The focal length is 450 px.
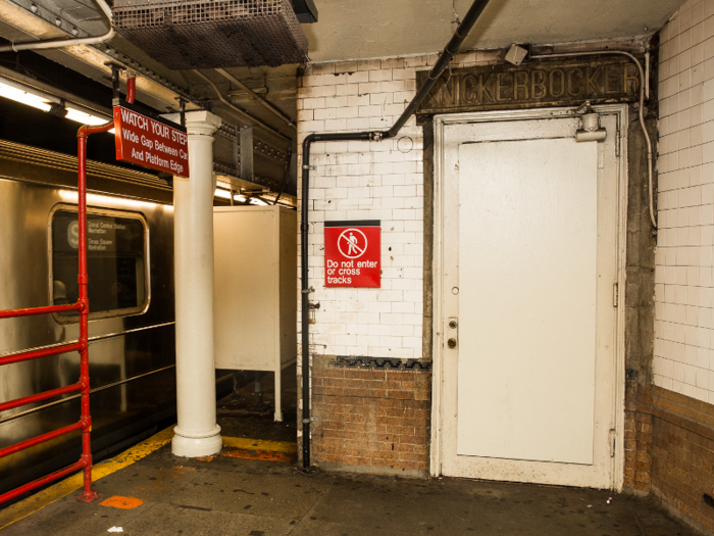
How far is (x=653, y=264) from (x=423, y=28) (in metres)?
2.42

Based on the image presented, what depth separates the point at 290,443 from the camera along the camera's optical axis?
444cm

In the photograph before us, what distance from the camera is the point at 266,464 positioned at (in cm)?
396

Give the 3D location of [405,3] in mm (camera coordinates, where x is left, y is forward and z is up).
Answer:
(-314, 2938, 1709)

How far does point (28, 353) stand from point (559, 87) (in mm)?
4125

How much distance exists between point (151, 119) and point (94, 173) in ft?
4.58

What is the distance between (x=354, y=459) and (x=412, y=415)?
0.63 meters

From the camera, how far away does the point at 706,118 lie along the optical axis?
2.95 m

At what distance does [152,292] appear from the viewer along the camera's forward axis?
514 centimetres

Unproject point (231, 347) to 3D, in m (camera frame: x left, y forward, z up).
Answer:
(1.38, 4.98, -0.87)

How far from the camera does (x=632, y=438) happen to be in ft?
11.1

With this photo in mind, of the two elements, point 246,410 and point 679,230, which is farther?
point 246,410

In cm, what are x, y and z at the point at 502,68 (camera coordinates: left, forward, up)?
(-113, 353, 155)

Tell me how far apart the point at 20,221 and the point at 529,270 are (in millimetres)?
4048

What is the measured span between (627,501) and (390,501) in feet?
5.68

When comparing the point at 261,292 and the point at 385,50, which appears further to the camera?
the point at 261,292

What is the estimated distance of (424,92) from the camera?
9.82 feet

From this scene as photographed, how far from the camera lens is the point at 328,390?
3.82 metres

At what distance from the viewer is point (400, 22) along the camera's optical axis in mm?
3170

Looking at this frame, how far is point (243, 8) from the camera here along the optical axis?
2086 mm

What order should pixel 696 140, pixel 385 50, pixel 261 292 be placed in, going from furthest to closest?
pixel 261 292 → pixel 385 50 → pixel 696 140

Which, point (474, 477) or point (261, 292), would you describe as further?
point (261, 292)

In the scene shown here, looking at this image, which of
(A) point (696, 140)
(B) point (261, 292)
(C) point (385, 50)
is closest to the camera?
(A) point (696, 140)
